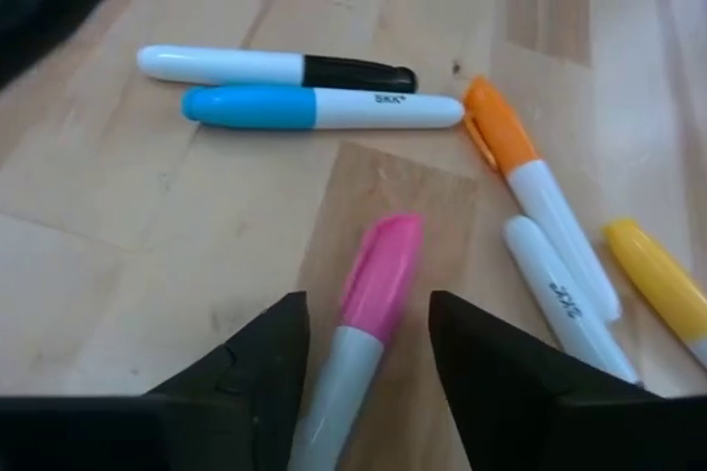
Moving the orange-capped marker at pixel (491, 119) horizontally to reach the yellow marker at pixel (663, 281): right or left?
Right
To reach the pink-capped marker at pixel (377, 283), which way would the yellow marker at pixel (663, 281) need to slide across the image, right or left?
Left
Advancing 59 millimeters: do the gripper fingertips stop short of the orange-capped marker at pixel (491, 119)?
No
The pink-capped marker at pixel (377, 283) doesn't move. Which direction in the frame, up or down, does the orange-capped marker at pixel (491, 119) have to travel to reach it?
Down
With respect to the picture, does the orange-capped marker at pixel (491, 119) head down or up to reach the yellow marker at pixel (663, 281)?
Down
